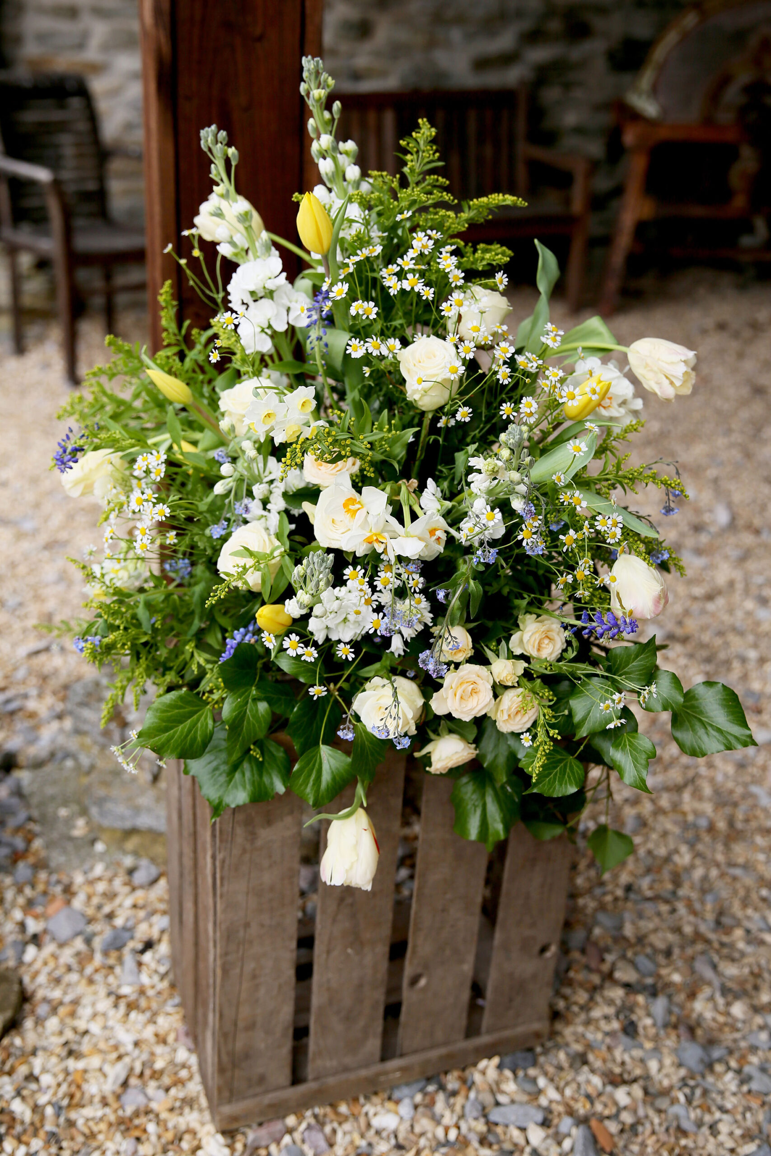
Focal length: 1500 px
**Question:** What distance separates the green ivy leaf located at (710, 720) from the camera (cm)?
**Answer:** 139 centimetres

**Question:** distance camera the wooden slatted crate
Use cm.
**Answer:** 157 centimetres

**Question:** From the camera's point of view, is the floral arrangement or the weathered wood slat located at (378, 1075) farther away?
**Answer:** the weathered wood slat

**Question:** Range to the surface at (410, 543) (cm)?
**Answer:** 126 centimetres

